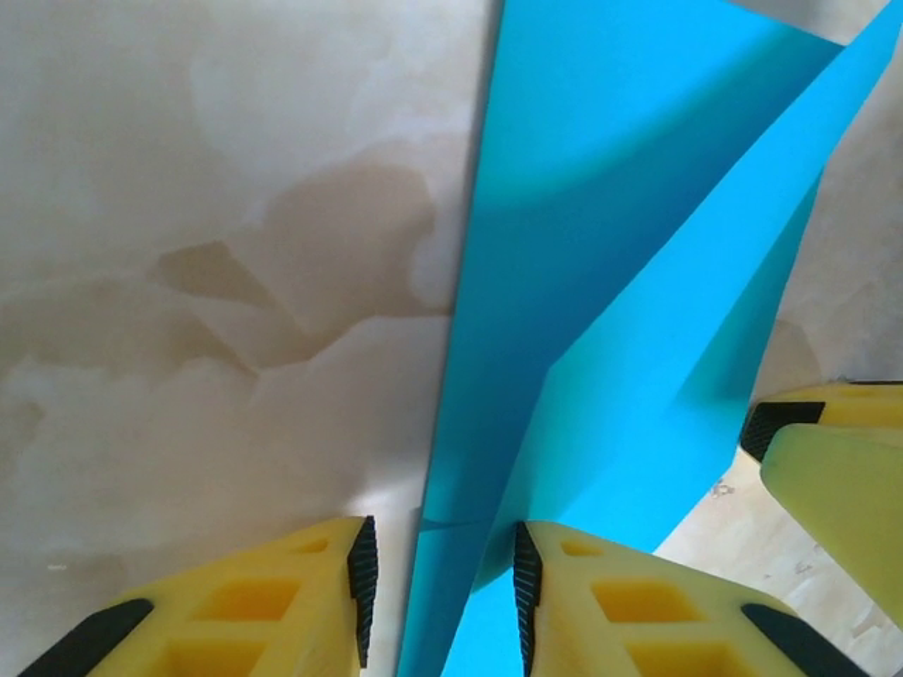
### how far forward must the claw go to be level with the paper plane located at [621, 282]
About 0.029 metres.

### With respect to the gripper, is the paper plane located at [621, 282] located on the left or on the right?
Right.

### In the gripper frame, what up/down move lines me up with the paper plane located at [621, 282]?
Up by 0.037 metres.

